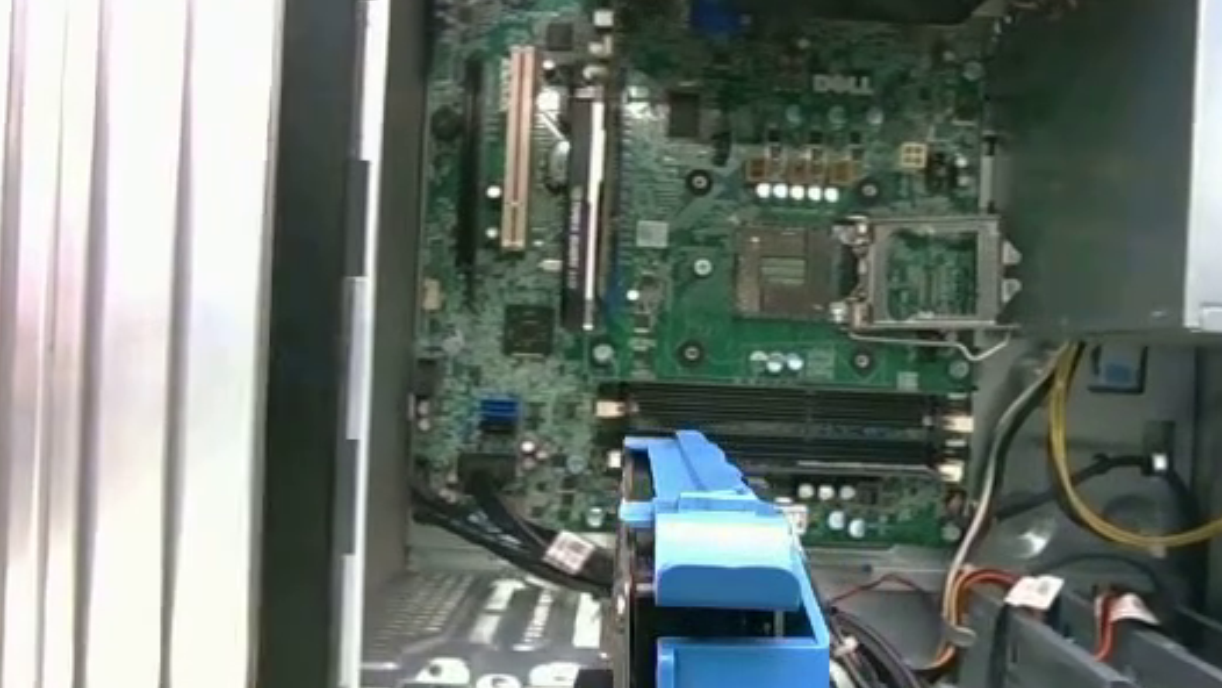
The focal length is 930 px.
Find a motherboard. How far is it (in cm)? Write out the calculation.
Pixel: (723, 235)
Opposite edges: (423, 242), (1000, 279)
Span in pixels = √((1000 − 423)² + (279 − 242)²) = 578 px
Physical span ≈ 24.5 cm
Depth = focal length × physical span / span in pixels = 930 × 24.5 / 578 = 39.4 cm
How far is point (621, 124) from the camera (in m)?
0.403
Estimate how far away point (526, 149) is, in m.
0.389
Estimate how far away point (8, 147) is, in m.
0.418
